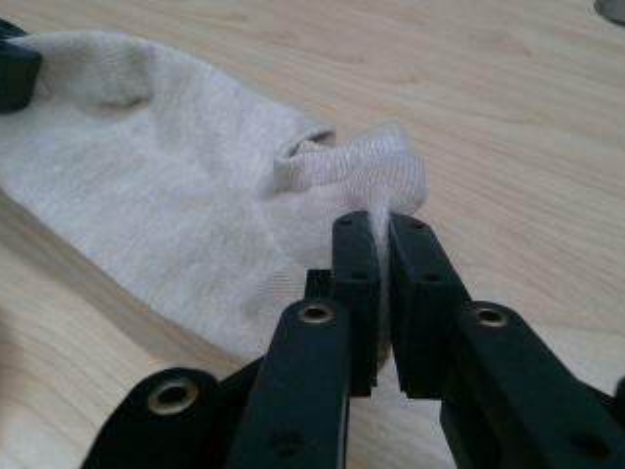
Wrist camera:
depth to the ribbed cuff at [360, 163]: 11.9 cm
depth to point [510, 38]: 25.3 cm
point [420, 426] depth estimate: 12.5 cm
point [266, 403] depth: 5.4 cm
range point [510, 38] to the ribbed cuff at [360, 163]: 20.1 cm
